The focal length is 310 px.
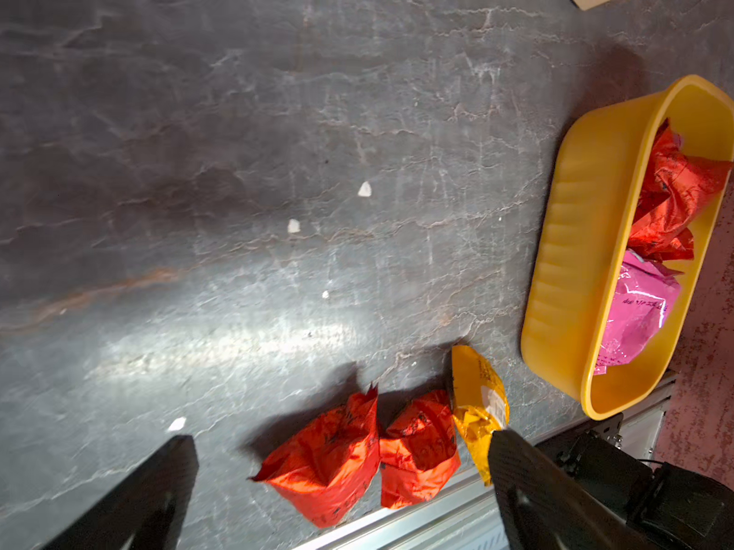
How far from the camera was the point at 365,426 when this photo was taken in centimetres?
18.4

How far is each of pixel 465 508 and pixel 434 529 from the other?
0.041 m

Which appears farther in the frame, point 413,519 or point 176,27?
point 413,519

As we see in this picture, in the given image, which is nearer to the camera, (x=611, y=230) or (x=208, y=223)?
(x=208, y=223)

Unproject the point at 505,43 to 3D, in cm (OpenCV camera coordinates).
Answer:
(9.3, -14.7, 21.6)

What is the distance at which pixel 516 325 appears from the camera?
29.8 centimetres

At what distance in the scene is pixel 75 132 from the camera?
11.1 cm

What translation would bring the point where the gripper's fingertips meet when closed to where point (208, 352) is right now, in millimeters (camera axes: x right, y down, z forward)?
(-76, -12, 60)

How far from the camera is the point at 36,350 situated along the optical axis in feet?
0.388

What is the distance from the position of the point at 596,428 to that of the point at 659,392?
0.234m

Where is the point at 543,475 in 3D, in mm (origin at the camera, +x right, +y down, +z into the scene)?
(42, 45, 78)

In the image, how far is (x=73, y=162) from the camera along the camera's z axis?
0.369ft

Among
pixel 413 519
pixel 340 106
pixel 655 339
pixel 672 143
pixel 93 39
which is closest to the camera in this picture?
pixel 93 39

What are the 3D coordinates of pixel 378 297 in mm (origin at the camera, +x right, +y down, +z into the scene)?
(7, 14, 207)

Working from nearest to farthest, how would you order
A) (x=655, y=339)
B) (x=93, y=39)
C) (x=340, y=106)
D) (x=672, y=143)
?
(x=93, y=39) → (x=340, y=106) → (x=672, y=143) → (x=655, y=339)

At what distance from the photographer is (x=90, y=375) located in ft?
0.428

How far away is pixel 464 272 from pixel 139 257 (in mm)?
210

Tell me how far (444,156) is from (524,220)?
0.345 ft

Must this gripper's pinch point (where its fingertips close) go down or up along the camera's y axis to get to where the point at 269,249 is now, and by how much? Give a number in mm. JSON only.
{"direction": "up", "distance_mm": 62}

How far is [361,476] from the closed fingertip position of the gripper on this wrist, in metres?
0.110

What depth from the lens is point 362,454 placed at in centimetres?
18.1

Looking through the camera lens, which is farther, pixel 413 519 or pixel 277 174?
pixel 413 519

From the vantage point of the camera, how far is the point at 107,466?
0.142 metres

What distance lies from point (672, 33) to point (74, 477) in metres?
0.565

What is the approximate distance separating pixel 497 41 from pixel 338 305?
19.5 cm

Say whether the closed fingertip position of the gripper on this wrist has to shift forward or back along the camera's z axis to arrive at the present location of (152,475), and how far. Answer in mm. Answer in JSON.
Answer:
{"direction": "back", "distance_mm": 22}

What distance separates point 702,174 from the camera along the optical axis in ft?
0.697
